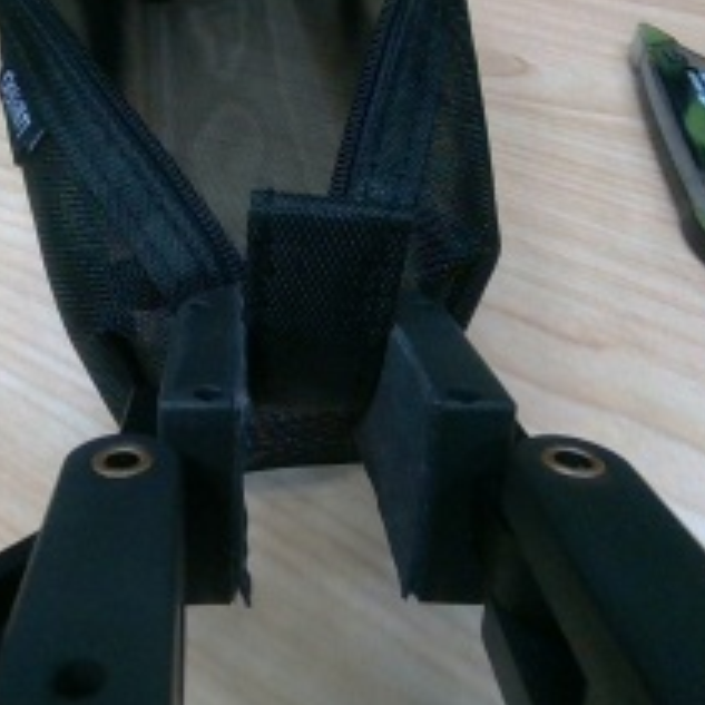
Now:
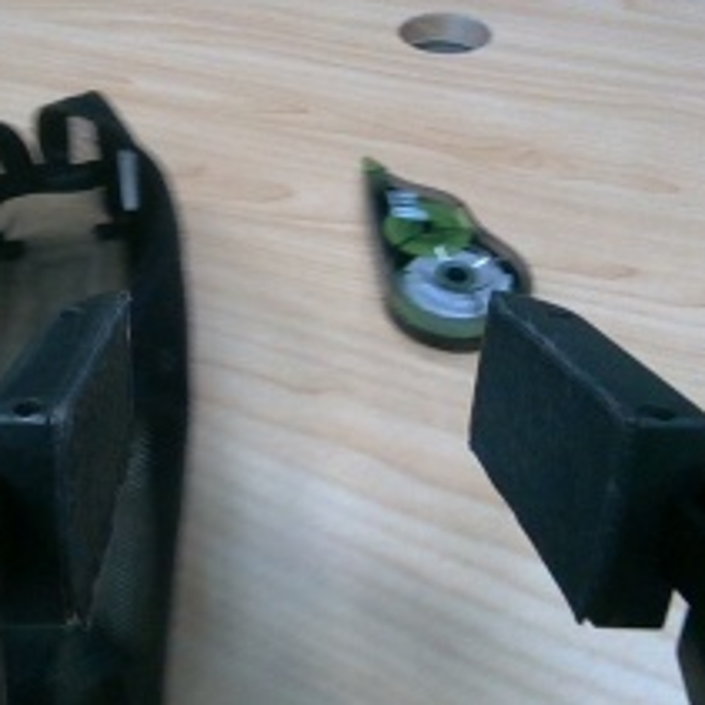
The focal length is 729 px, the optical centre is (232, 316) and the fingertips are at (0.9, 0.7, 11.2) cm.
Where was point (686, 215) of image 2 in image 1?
out of view
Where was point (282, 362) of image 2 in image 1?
[544, 299]
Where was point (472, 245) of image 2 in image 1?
out of view
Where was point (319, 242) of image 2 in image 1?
[577, 136]
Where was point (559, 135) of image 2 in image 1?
out of view
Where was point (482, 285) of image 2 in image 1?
out of view
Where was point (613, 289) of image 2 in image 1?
out of view
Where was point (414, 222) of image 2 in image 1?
out of view
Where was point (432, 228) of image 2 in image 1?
out of view
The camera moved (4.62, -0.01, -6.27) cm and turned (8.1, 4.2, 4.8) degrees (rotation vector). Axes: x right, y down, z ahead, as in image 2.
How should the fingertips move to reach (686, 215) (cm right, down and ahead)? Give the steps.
In image 1: out of view, so can't triangulate
Depth ≈ 28.1 cm
Right of the camera ≈ 17.7 cm
Down from the camera ≈ -3.9 cm
Offset = (right, down, depth) - fingertips = (17.7, -3.9, 28.1) - (0.9, 0.7, 11.2) = (16.8, -4.6, 16.9) cm
Between the fingers? no
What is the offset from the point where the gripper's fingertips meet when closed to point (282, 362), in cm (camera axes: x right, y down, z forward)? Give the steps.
In image 1: (544, 299)
Lens distortion: small
Corrected for the turn = (544, 299) rotated by (-8.1, -4.2, -4.8) degrees = (486, 378)
Parallax in x = 486 - 282 = 204 px
Pixels from centre = 486 - 232 = 254 px
Depth = (focal length * move right - pixels from centre * move ahead) / parallax = (729 * 4.62 - 254 * (-6.27)) / 204 = (3367.98 - (-1592.58)) / 204 = 4960.56 / 204 = 24.3 cm
Right of the camera = (x - centre x) * depth / focal length = (282 - 232) * 24.3 / 729 = 1.7 cm
Down from the camera = (y - centre y) * depth / focal length = (362 - 316) * 24.3 / 729 = 1.5 cm
Offset = (right, down, depth) - fingertips = (1.7, 1.5, 24.3) - (0.9, 0.7, 11.2) = (0.8, 0.8, 13.1) cm
Between the fingers? no
